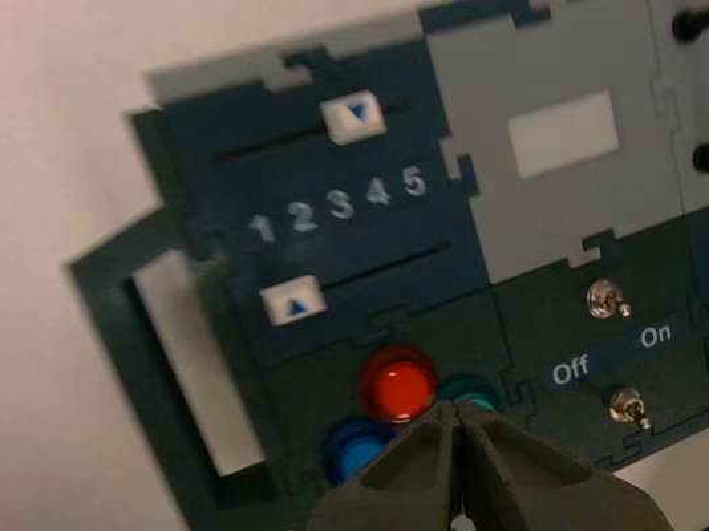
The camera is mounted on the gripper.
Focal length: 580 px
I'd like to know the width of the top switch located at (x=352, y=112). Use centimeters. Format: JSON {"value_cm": 2.0}
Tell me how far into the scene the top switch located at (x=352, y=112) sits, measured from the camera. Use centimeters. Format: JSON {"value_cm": 20.6}
